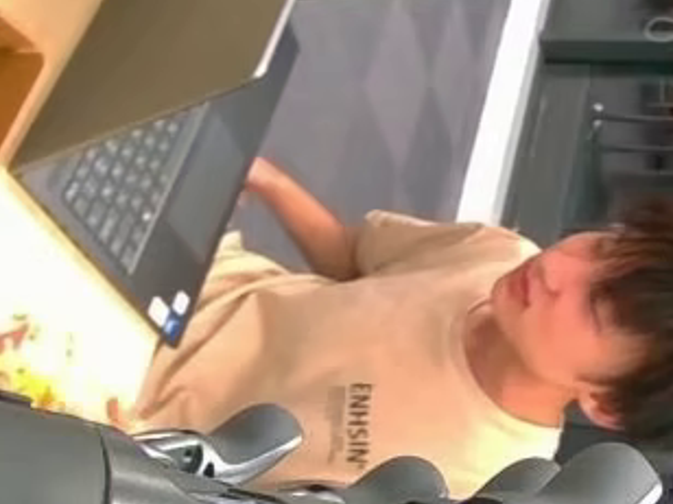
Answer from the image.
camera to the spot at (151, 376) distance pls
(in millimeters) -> 809 millimeters
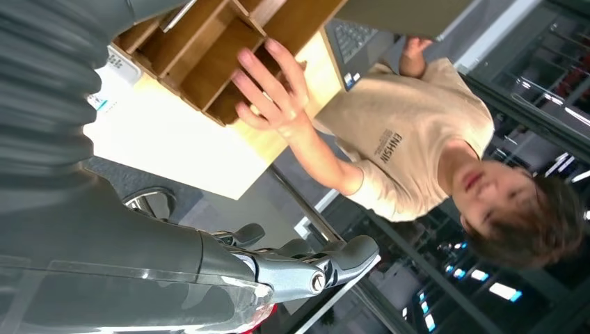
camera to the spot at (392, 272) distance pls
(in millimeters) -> 3043 millimeters
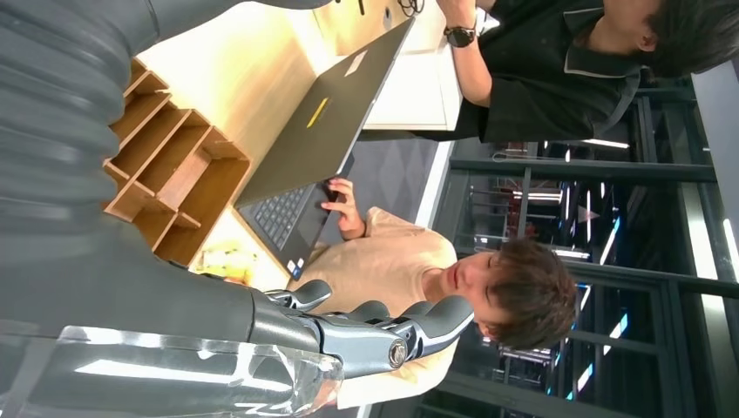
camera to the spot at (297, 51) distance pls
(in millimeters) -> 657 millimeters
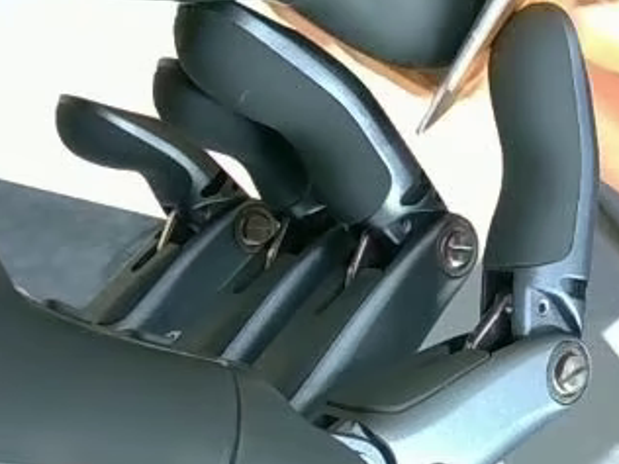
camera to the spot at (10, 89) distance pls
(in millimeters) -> 331 millimeters
